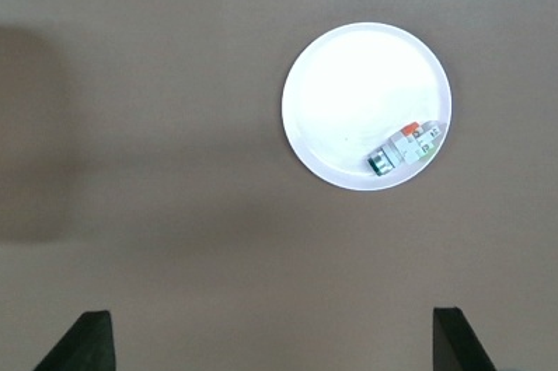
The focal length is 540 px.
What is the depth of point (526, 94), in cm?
60.2
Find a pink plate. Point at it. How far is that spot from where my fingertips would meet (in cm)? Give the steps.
Where the fingertips would meet: at (273, 319), depth ≈ 16.4 cm
Pink plate: at (341, 87), depth ≈ 60.1 cm
Ahead = object depth - fingertip depth = 60.1 - 16.4 = 43.7 cm
Right of the fingertips ≈ 4.7 cm
Down from the fingertips ≈ -9.9 cm
Distance = √(ahead² + right² + down²) = √(43.7² + 4.7² + (-9.9)²) = 45.1 cm
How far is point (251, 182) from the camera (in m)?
0.624
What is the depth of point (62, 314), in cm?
65.0
